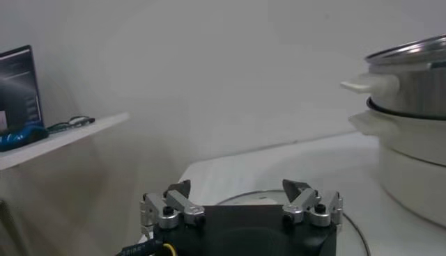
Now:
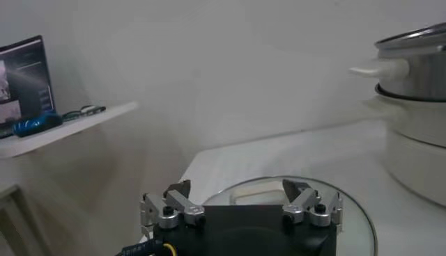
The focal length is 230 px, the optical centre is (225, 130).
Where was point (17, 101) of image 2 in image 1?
[3, 112]
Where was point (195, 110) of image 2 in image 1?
[187, 122]
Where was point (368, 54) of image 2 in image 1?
[359, 69]
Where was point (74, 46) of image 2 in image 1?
[65, 56]
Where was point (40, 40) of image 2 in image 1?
[29, 49]
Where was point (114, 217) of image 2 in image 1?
[104, 230]
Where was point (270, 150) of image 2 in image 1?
[262, 162]
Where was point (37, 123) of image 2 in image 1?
[20, 137]
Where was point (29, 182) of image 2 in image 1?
[15, 195]
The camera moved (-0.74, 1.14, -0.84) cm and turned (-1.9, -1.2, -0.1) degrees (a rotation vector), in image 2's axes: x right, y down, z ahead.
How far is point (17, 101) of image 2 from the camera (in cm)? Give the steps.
Match in image 1: (3, 112)
Lens distortion: small
With the camera's turn undone = (3, 112) rotated by (1.9, 1.2, 0.1) degrees = (11, 104)
Disparity in x = 11 − 17 = -6 px, too small to triangulate
Depth by eye ≈ 67.5 cm
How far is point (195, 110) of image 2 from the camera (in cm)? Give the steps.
Match in image 1: (187, 122)
Lens distortion: small
With the camera's turn undone = (187, 122) rotated by (1.9, 1.2, 0.1) degrees = (192, 114)
Disparity in y = 114 − 110 = 4 px, too small to triangulate
Depth by eye ≈ 71.8 cm
